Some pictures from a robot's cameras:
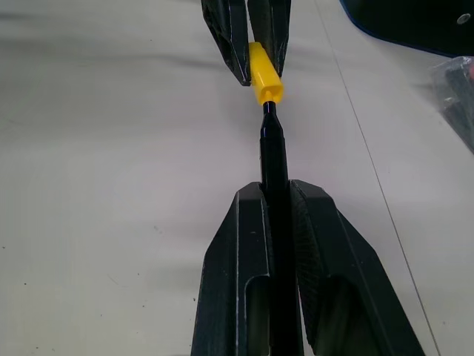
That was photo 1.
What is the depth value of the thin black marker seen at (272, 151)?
9.9 centimetres
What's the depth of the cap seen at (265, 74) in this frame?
12.3 centimetres
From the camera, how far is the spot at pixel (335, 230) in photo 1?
6.7 centimetres
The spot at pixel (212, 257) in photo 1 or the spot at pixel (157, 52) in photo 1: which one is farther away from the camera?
the spot at pixel (157, 52) in photo 1
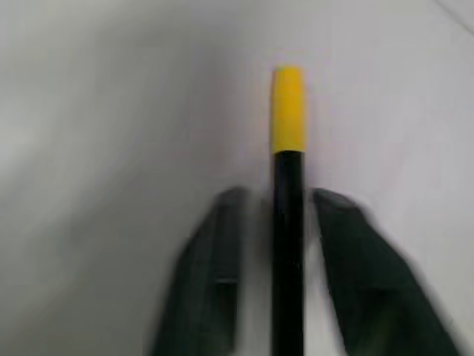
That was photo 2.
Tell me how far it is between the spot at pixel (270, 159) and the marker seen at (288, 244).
3.3 centimetres
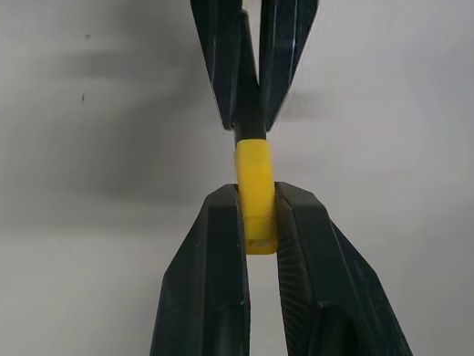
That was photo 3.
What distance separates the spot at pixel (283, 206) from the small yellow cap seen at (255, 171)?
1.4 centimetres
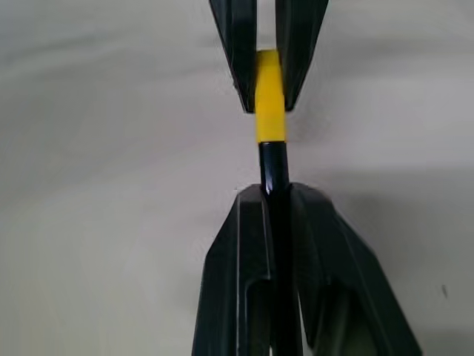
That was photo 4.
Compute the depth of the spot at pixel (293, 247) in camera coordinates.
8.2 centimetres
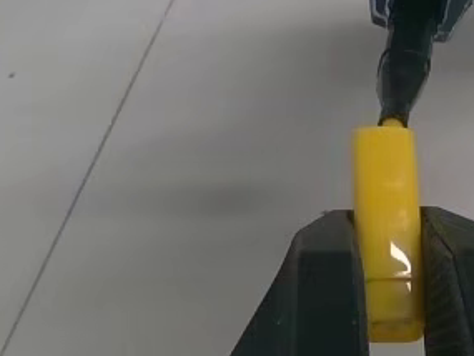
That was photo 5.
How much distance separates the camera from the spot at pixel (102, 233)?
25.6 centimetres
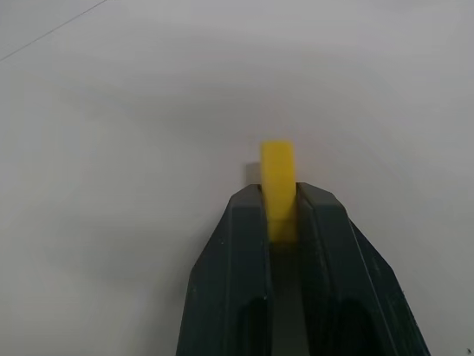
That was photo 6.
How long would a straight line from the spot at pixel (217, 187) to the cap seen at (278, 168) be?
2.0 centimetres
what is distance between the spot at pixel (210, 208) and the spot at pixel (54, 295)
4.5 centimetres
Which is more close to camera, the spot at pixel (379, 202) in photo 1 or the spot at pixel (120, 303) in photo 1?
the spot at pixel (120, 303) in photo 1
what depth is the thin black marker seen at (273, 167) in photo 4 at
9.3 centimetres
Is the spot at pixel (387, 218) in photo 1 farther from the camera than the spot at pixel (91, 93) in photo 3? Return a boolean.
true
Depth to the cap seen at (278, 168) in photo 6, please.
9.2 centimetres
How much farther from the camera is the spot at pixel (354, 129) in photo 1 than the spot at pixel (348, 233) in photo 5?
21.2 centimetres
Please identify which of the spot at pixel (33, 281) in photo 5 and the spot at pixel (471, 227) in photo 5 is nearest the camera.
the spot at pixel (471, 227) in photo 5
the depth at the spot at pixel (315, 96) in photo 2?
11.7 centimetres
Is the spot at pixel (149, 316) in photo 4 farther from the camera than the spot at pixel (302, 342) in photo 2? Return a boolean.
true
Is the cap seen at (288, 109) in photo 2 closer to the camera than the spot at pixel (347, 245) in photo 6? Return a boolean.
false
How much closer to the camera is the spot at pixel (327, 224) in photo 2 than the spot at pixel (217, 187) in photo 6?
2.3 centimetres
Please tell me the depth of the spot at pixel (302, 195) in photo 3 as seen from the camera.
8.8 centimetres
